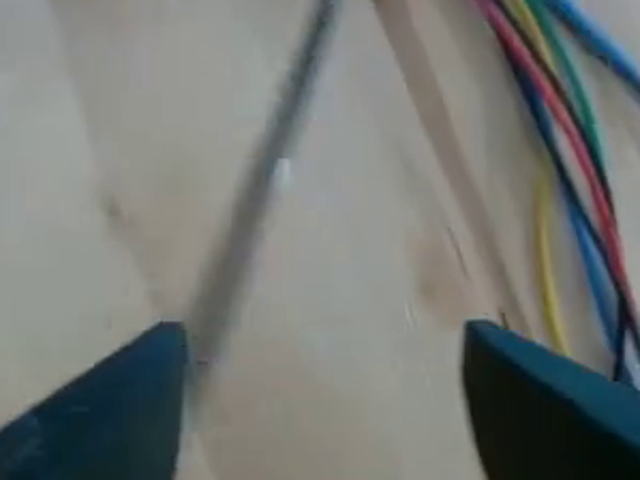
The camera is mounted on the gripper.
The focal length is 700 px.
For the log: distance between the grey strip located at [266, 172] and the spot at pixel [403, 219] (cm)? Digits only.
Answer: 4.0
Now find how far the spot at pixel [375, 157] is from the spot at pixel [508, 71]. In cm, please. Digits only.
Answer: 4.9
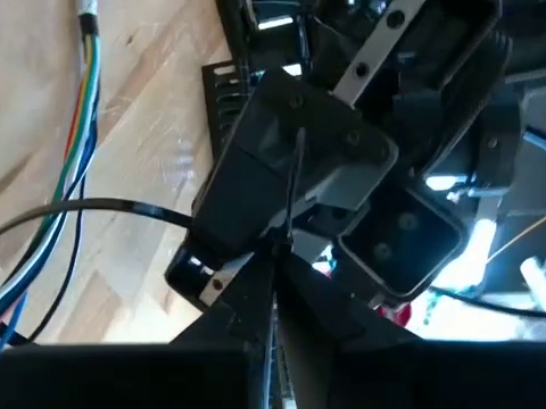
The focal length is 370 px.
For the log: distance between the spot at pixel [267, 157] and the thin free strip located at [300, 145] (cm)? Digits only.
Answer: 1.7
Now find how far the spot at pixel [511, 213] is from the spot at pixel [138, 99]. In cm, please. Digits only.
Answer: 439.2
